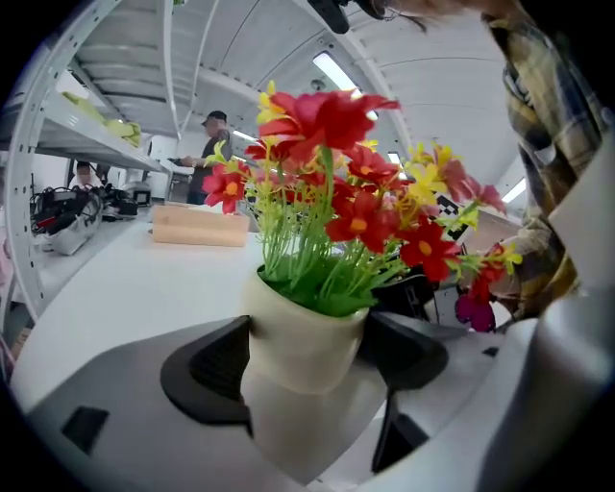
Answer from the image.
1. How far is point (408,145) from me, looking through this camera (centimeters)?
211.2 centimeters.
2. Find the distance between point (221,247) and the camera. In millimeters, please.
325 millimeters.
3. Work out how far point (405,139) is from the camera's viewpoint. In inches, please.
78.0 inches.
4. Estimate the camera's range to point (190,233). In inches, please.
11.0 inches.
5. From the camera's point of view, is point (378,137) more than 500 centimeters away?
No.
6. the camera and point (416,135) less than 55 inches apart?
No.
